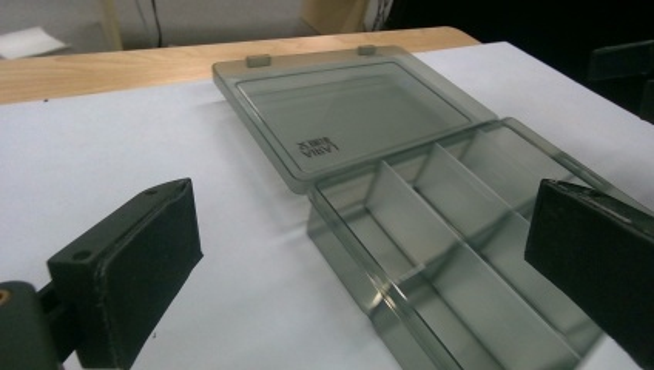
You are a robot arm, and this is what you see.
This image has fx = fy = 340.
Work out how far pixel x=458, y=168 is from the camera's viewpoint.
The depth is 8.4 in.
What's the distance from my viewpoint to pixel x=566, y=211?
Roughly 3.1 in.
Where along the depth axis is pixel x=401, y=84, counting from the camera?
The depth is 14.0 in.
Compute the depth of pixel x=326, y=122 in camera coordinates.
The depth is 11.0 in.
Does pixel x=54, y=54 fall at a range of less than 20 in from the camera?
No
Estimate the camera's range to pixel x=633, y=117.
Estimated at 16.6 in.
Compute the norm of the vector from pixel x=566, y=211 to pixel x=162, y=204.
Estimated: 3.7 in.
